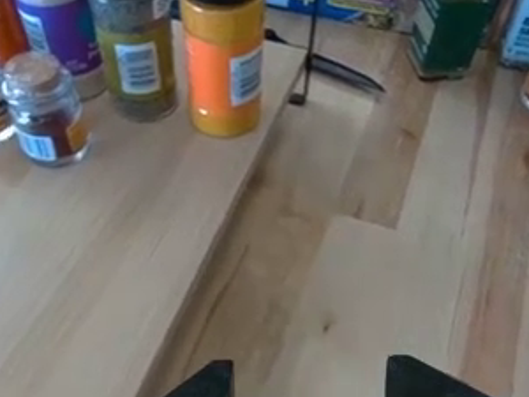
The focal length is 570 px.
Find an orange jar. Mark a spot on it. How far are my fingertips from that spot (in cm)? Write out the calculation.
Where the fingertips would meet: pixel (304, 384), depth ≈ 11.0 cm
Orange jar: pixel (210, 16), depth ≈ 30.2 cm
Ahead = object depth - fingertip depth = 30.2 - 11.0 = 19.2 cm
Right of the fingertips ≈ -3.2 cm
Down from the fingertips ≈ -16.1 cm
Straight-line distance = √(ahead² + right² + down²) = √(19.2² + (-3.2)² + (-16.1)²) = 25.3 cm
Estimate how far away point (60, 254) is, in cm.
31.3
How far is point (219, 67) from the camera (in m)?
0.326
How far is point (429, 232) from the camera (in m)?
0.386
